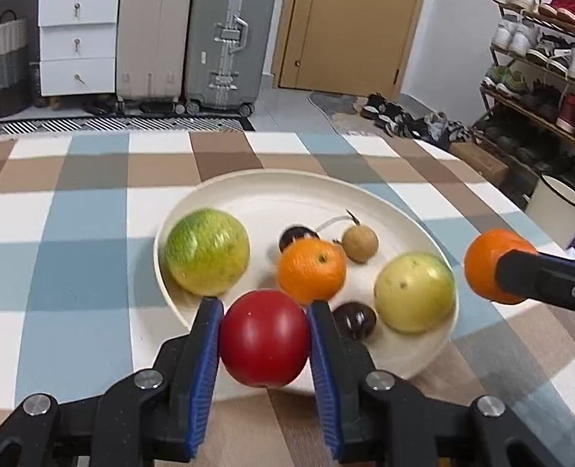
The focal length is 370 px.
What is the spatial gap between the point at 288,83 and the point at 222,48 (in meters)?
0.811

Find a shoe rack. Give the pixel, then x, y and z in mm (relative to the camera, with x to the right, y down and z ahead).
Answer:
[556, 69], at (1072, -613, 1068)

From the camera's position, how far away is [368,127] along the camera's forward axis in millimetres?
1865

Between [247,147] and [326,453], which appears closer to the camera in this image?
[326,453]

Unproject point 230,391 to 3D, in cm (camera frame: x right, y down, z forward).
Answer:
(-2.8, 8.1, 17.7)

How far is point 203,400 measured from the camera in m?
0.085

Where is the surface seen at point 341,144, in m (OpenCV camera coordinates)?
(0.067, -0.110, 0.451)

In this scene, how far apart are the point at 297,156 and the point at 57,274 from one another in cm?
27.3

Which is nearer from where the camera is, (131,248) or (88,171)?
(131,248)

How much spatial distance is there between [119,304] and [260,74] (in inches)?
61.32

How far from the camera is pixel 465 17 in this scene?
68.79 inches

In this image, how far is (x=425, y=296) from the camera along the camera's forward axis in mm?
198

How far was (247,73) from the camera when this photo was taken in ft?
5.035

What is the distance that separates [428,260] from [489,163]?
145.9 centimetres

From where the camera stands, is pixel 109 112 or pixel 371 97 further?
pixel 371 97

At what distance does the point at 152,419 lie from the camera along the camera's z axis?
0.238 feet

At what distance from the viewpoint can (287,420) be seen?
0.170 m

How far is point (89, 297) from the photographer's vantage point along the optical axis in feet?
0.655
